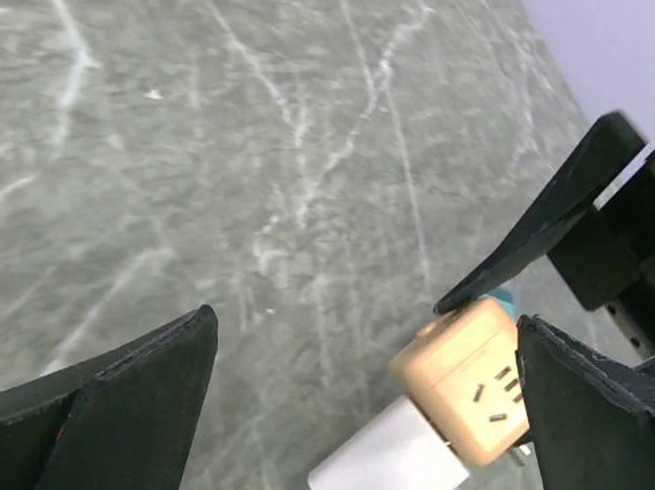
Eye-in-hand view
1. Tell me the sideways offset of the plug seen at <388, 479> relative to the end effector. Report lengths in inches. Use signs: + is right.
0.3
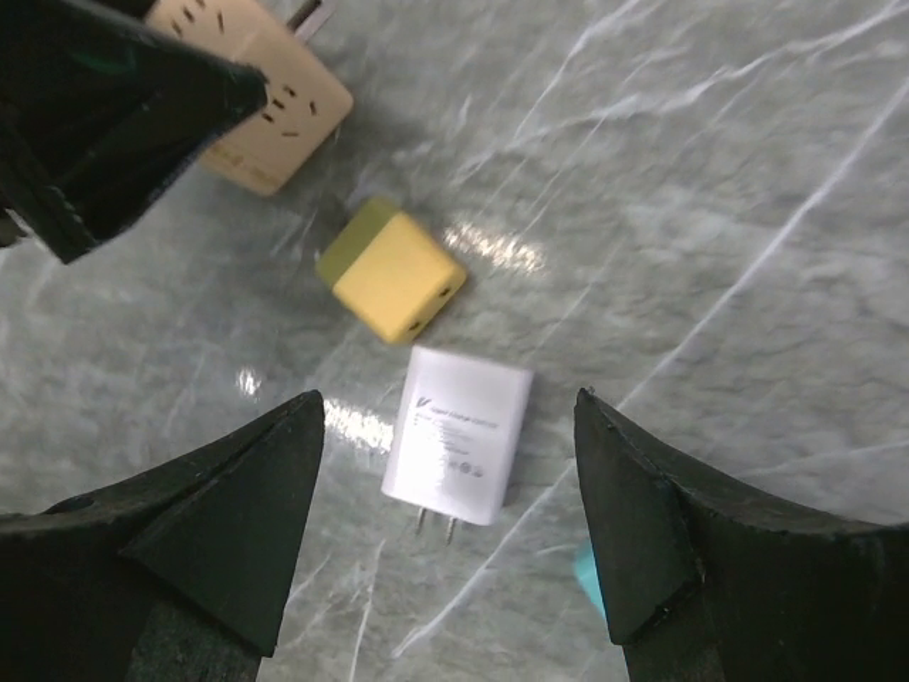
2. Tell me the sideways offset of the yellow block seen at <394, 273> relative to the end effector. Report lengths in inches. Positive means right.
-0.9
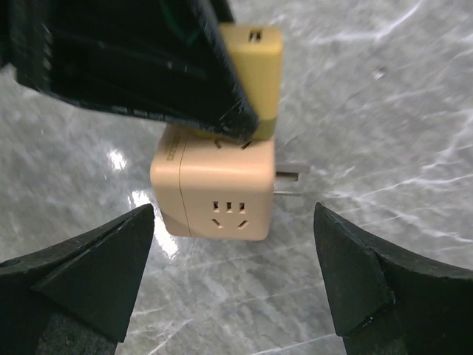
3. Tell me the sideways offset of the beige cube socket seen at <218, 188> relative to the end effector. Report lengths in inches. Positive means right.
-0.2
